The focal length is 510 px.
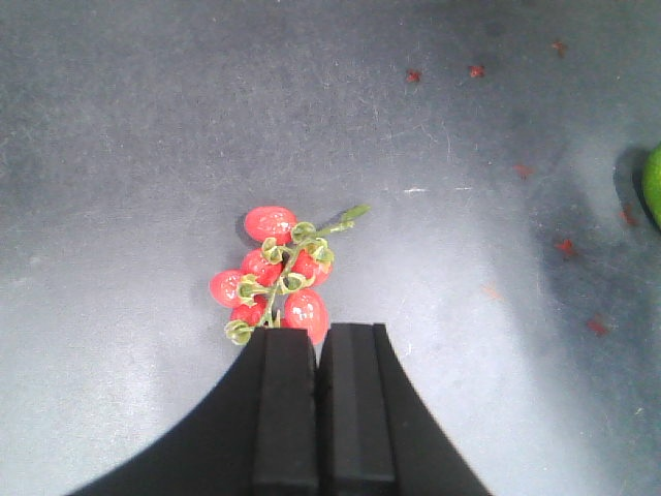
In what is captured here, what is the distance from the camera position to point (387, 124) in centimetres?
35.0

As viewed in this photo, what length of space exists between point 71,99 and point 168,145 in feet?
0.210

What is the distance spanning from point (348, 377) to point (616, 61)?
41.6cm

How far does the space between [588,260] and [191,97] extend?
0.937ft

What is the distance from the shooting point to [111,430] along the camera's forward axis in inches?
10.56

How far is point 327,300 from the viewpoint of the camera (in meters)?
0.308

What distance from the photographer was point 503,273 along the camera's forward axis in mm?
334

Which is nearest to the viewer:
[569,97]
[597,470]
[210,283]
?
[210,283]

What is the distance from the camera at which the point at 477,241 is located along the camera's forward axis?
337mm

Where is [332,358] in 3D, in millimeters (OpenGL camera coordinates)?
(3, -25, -95)

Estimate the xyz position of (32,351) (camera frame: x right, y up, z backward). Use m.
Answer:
(-0.151, -0.067, -0.272)

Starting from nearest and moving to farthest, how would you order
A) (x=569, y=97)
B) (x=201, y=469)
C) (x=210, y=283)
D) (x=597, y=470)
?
(x=201, y=469) < (x=210, y=283) < (x=597, y=470) < (x=569, y=97)

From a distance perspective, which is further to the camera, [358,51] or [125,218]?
[358,51]

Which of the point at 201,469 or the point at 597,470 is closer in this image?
the point at 201,469

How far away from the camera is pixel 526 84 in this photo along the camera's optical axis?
37.9 cm

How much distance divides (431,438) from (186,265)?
0.781 feet

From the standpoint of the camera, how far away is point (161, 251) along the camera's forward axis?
11.66 inches

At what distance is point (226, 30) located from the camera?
0.347 m

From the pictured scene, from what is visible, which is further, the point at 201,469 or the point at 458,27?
the point at 458,27

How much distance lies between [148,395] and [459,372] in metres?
0.181

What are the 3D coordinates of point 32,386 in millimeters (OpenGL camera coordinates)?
(-149, -84, -267)

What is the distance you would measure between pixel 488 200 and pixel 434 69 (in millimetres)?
103

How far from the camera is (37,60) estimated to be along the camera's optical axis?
1.035 ft
